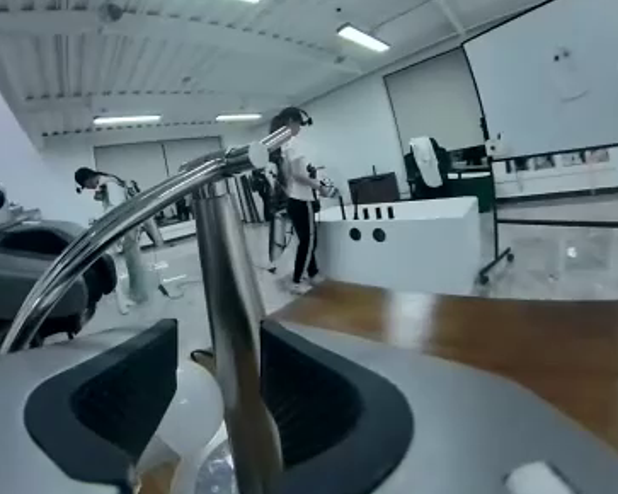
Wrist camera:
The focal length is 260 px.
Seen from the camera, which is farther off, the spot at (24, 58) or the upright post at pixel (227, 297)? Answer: The spot at (24, 58) is the farther one.
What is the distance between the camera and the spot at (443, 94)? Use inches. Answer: Looks like 143.7 inches.
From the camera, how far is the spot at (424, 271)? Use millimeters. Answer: It's about 1804 millimeters away.
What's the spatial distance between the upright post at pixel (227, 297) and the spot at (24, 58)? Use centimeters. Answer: About 339.6 centimeters.
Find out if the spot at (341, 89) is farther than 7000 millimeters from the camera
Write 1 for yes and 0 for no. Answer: 0
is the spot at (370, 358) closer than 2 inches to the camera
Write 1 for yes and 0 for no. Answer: 0
